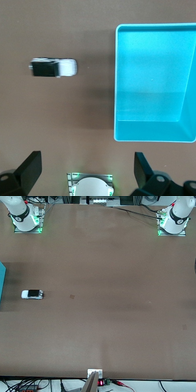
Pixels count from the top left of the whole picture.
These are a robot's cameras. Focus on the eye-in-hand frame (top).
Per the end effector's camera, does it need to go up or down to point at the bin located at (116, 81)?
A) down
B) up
B
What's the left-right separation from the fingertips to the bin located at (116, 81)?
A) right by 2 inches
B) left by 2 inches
A
